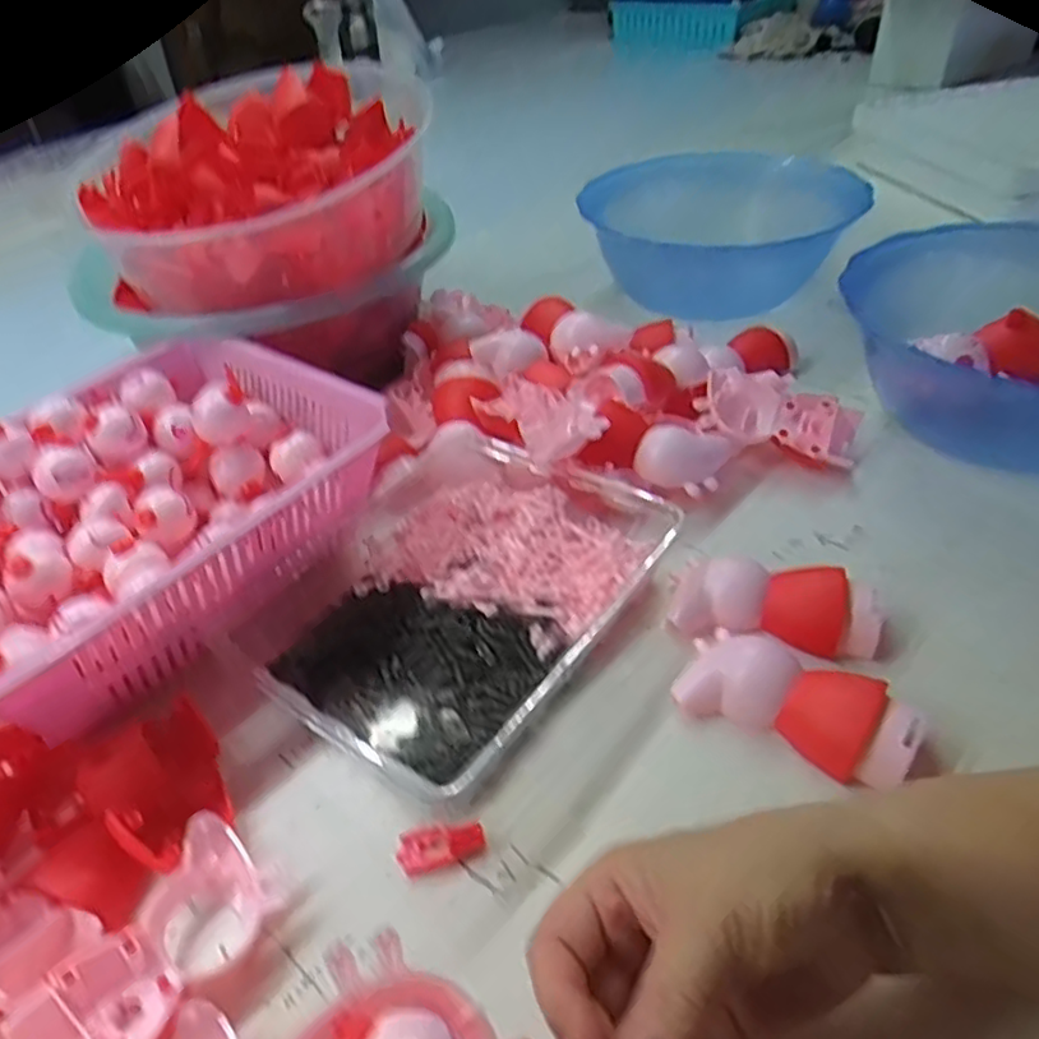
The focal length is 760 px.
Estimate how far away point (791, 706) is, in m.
0.35
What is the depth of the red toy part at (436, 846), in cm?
33.5
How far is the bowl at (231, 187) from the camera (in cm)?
59.3
